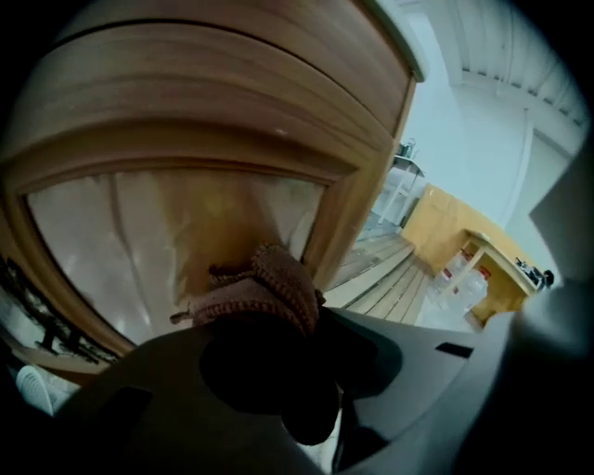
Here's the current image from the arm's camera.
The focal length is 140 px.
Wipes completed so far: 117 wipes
Prompt: Depth of the spot at pixel (425, 205) from the viewer, in cm?
Response: 135.9

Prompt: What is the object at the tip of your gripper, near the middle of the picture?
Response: It is a bunched-up brownish cloth with a stitched edge.

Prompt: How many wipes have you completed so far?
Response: 117 wipes

Prompt: The spot at pixel (310, 177) or the spot at pixel (331, 115), which one's closer?
Response: spot at pixel (331, 115)

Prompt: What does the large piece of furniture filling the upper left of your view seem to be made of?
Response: It seems to be made of wood.

Prompt: I want to know how far the brownish knitted cloth at (264, 288) is from the camera. (in cm)
Response: 8.0

Prompt: What distance separates the brownish knitted cloth at (264, 288) from the spot at pixel (310, 177), in cm?
Response: 7.7

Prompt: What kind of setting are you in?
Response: An indoor room with pale walls

